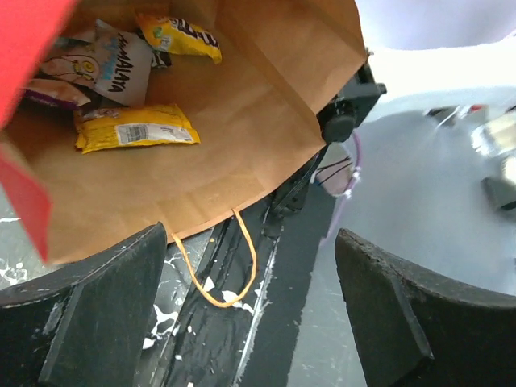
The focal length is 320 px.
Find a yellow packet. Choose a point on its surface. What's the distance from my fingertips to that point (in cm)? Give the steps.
Where the fingertips would meet: pixel (248, 235), depth ≈ 14.9 cm
Yellow packet: pixel (172, 35), depth ≈ 37.8 cm
Ahead = object depth - fingertip depth = 37.8 - 14.9 = 22.9 cm
Right of the fingertips ≈ -9.4 cm
Down from the fingertips ≈ -21.2 cm
Straight-line distance = √(ahead² + right² + down²) = √(22.9² + (-9.4)² + (-21.2)²) = 32.6 cm
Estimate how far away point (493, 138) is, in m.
0.631
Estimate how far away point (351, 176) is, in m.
0.462
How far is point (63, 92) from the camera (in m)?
0.307
